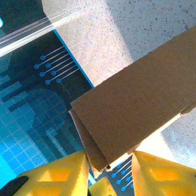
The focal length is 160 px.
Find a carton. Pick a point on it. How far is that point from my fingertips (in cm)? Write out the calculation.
Where the fingertips would meet: at (110, 159), depth ≈ 9.3 cm
Carton: at (157, 94), depth ≈ 9.1 cm
Forward = object depth - fingertip depth = 9.1 - 9.3 = -0.2 cm
Right of the fingertips ≈ 2.6 cm
Down from the fingertips ≈ -3.8 cm
Distance = sqrt(forward^2 + right^2 + down^2) = sqrt((-0.2)^2 + 2.6^2 + (-3.8)^2) = 4.6 cm
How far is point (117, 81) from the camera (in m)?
0.095
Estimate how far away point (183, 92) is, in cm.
9.2
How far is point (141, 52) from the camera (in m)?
0.243
